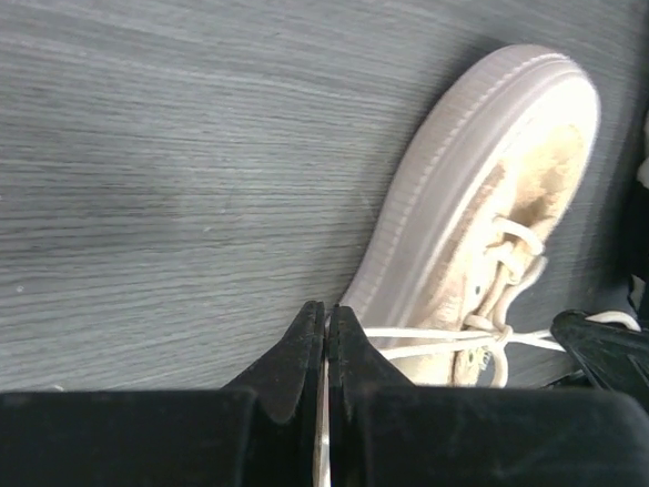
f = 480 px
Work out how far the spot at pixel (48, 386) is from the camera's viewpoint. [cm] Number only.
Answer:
16.7
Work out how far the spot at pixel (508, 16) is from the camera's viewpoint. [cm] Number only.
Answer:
24.2
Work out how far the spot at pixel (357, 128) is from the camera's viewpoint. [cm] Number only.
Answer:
21.0
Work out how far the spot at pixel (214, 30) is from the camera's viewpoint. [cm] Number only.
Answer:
16.0
